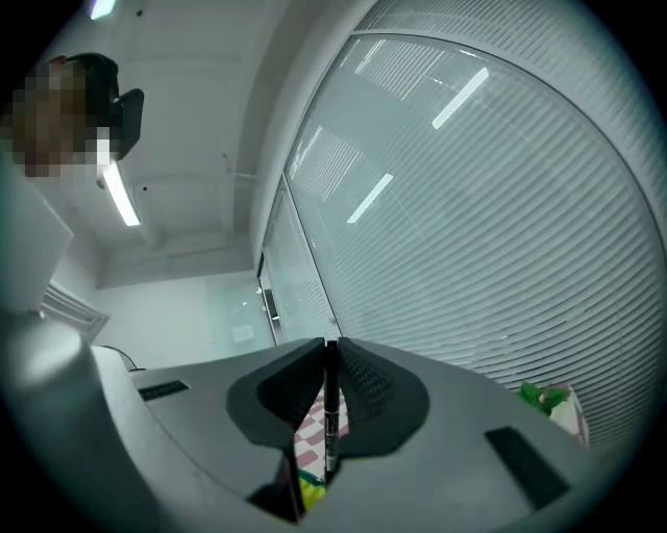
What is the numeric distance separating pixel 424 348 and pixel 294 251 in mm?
979

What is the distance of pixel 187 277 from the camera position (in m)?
2.028

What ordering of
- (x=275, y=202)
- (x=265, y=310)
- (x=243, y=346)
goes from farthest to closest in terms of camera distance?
(x=265, y=310)
(x=243, y=346)
(x=275, y=202)

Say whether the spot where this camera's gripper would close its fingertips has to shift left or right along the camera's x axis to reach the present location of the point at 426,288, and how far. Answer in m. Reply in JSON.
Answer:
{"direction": "right", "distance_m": 0.272}

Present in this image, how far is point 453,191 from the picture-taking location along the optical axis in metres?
0.313

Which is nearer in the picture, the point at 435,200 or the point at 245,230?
the point at 435,200

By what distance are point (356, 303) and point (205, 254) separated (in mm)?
2957

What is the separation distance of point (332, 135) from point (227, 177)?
202.7cm

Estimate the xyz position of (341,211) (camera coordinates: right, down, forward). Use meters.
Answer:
(0.033, -0.228, 0.665)

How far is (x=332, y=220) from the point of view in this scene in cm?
72.0

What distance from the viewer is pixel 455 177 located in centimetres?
30.1

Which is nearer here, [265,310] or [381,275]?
[381,275]

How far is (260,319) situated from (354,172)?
2.467 metres

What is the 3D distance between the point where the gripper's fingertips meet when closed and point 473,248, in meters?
0.397

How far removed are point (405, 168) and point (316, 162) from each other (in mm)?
552

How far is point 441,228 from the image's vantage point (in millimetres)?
356

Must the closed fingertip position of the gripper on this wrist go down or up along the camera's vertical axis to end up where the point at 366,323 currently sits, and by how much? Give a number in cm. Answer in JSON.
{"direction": "down", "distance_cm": 19.1}

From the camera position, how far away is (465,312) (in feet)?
1.062

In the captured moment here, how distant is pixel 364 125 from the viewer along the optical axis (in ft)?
1.589

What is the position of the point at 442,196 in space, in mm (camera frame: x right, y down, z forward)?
(278, -174, 338)

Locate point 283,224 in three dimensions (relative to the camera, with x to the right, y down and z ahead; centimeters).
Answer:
(-42.3, -33.8, 128.6)

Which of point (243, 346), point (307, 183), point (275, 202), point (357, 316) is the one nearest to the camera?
point (357, 316)

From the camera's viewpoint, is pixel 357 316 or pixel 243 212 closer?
pixel 357 316

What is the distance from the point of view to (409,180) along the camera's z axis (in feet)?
1.324

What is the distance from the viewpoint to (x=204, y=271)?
7.313 ft

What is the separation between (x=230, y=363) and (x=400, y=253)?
0.488 m

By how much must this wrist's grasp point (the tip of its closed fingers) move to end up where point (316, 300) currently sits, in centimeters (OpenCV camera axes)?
(-9.7, 16.6, 82.0)
